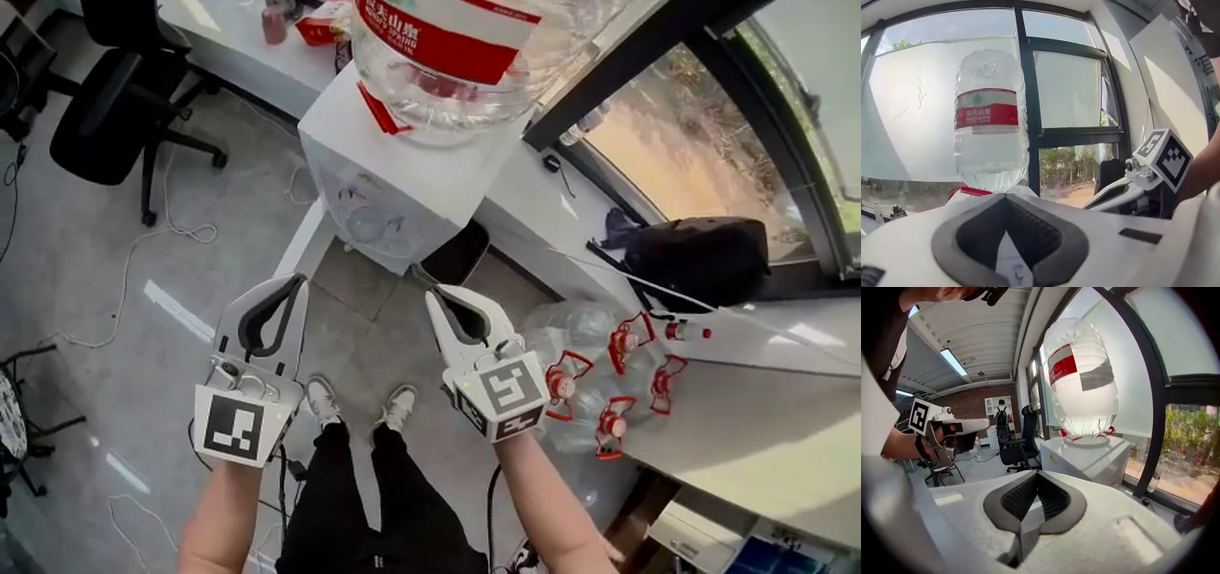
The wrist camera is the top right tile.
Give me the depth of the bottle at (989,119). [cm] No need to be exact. ~29 centimetres
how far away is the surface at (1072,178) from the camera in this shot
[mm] ~1156 millimetres
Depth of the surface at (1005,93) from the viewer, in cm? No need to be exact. ~31 centimetres
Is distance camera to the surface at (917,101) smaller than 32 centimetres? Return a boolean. false
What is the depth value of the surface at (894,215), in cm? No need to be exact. ~44 centimetres
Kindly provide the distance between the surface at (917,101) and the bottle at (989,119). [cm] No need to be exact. ~91 centimetres
